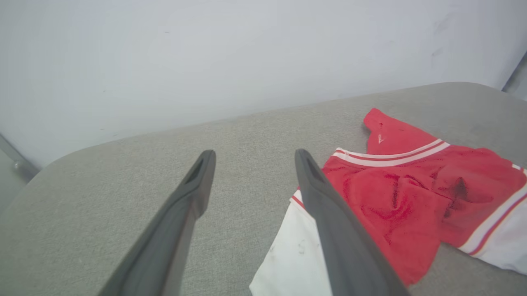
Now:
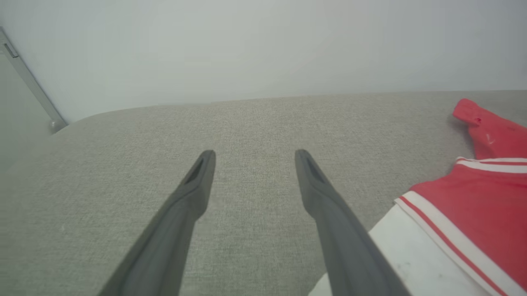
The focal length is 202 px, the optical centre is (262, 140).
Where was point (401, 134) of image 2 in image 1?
[326, 142]
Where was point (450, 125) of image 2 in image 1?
[361, 129]
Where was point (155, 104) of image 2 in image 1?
[120, 132]
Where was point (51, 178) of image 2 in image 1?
[52, 223]
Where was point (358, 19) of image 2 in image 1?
[294, 41]
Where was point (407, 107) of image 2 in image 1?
[333, 117]
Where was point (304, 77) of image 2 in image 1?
[256, 92]
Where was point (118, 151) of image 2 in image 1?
[106, 190]
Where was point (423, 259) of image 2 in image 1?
hidden
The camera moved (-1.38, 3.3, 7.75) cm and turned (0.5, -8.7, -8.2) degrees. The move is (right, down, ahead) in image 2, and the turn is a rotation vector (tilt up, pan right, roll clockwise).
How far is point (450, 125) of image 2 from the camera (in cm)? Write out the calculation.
Same point in image 1: (361, 129)
Lens distortion: too large to triangulate
Estimated depth ≈ 25.4 cm
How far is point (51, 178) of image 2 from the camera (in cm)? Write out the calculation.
Same point in image 1: (52, 223)
Lens distortion: too large to triangulate
Estimated depth ≈ 22.5 cm
